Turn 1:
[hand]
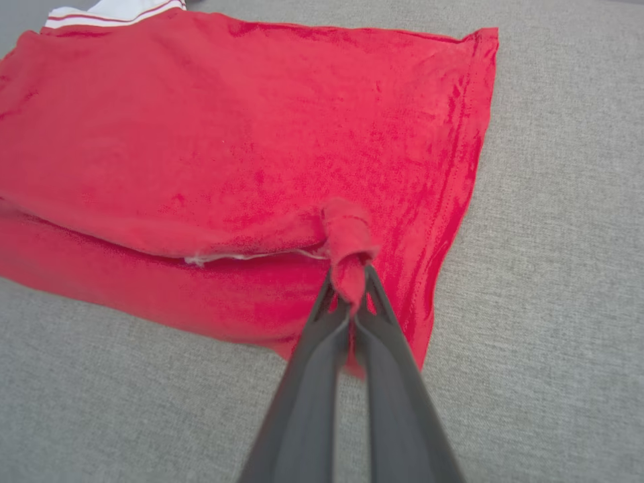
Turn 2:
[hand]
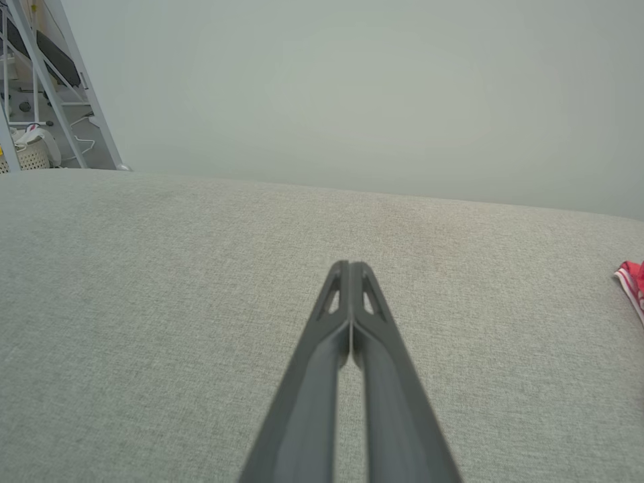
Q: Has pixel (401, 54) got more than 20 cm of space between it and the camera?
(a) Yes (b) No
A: a
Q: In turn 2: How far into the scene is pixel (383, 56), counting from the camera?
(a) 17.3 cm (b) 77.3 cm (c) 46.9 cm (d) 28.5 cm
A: c
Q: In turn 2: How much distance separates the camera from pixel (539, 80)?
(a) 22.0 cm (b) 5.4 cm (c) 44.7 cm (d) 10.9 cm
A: c
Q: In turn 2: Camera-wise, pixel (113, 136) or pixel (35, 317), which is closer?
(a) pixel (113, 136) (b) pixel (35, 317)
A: b
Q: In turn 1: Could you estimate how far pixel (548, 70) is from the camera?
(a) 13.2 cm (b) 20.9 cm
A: b
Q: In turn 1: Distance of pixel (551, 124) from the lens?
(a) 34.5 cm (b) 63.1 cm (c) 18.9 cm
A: c
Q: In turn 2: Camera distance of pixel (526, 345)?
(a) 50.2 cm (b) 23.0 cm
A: b
